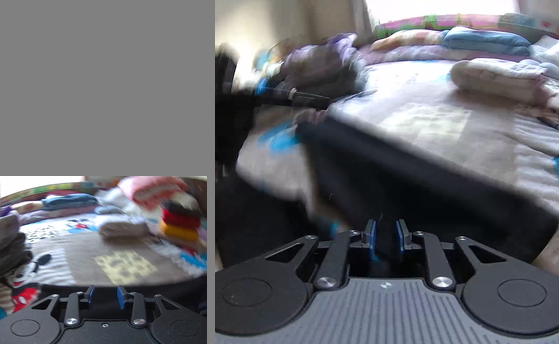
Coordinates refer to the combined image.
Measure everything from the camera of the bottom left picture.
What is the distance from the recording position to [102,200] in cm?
116.9

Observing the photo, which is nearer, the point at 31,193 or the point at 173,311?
the point at 173,311

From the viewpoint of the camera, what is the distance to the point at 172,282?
0.788ft

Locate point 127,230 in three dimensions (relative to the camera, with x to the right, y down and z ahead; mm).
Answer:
(100, -123, 454)

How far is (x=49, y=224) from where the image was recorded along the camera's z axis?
28.20 inches

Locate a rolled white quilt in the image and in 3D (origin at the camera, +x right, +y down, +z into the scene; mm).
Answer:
(123, 229), at (81, -125, 447)

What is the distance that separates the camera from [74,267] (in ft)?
0.970

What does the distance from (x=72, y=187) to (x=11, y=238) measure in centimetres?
136.3

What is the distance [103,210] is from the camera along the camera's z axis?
3.122 ft

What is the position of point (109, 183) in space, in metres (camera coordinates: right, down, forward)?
(0.082, -1.153, 1.452)

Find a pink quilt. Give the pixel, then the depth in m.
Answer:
[148, 189], 0.739 m

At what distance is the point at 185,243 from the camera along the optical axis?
414 millimetres

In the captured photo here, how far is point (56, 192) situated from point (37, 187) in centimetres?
27.1

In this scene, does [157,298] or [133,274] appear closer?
[157,298]

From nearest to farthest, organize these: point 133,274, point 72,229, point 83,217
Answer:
1. point 133,274
2. point 72,229
3. point 83,217

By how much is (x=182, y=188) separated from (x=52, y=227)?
111.0 centimetres

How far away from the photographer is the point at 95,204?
3.645 ft

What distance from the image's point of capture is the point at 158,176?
0.702 meters

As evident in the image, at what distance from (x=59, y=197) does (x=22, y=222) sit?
0.442 meters
